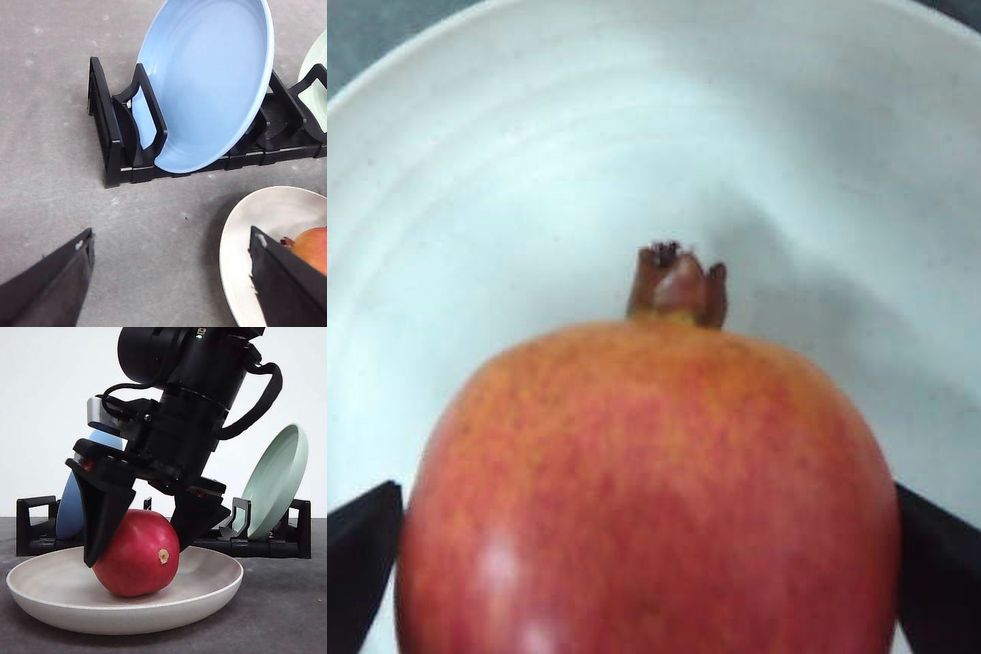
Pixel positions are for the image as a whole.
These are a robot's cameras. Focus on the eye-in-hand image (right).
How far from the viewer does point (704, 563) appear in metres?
0.08

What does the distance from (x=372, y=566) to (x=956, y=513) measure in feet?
0.36

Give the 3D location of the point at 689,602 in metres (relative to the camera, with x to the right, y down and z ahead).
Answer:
(0.004, 0.030, 0.075)

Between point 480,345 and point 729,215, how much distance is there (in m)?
0.06

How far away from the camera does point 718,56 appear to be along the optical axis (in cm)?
13.6

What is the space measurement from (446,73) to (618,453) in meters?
0.09

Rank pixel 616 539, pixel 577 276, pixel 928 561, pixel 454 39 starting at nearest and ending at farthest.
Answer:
1. pixel 616 539
2. pixel 928 561
3. pixel 454 39
4. pixel 577 276

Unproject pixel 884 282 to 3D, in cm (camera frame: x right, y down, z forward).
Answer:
(4.6, -0.9, 14.0)

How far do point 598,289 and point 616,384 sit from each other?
63mm

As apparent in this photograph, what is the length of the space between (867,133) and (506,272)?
8.1 centimetres

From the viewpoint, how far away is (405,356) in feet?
0.50

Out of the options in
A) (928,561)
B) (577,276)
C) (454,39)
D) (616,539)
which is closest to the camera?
(616,539)

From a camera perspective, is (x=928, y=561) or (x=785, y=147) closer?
(x=928, y=561)

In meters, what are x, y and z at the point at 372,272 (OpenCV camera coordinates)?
(-0.061, -0.012, 0.147)

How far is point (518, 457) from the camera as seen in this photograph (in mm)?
83

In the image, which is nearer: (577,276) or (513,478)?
(513,478)

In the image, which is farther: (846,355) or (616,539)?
(846,355)

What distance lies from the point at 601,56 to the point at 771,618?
0.10 meters

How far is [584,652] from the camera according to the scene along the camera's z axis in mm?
73

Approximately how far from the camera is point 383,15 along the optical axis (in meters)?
0.16

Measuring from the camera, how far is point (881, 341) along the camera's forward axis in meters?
0.14

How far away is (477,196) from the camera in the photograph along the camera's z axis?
14.6cm

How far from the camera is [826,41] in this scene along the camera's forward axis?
0.425ft
